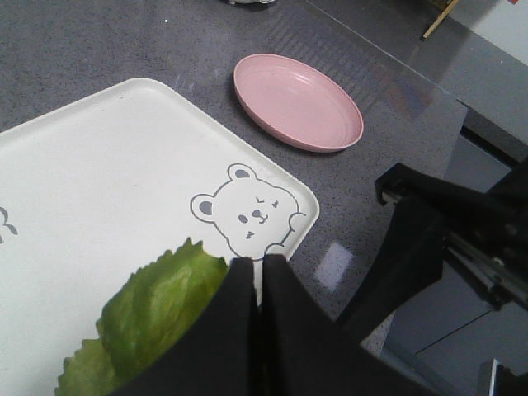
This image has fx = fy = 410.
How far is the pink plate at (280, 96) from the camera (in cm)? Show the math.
Real size ≈ 19.4 cm
Endpoints: (233, 72), (360, 136)
Size in the image = √((360 − 233)² + (136 − 72)²) = 142 px
Distance from the camera = focal length × real size / size in the image = 410 × 19.4 / 142 = 56.0 cm
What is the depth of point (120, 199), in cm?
37.6
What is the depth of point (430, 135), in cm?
69.4
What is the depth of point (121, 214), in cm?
36.5
